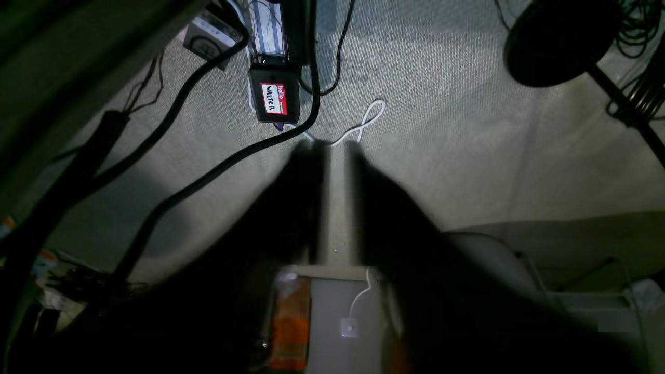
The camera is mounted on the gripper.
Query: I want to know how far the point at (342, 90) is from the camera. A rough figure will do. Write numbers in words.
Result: twenty-seven inches
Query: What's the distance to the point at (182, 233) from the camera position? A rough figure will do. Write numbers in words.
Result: forty-five inches
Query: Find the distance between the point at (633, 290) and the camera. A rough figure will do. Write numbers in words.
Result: fifty-nine inches
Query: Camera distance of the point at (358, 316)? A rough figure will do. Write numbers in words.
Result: sixty inches
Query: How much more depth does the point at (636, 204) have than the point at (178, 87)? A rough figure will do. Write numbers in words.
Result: fourteen inches
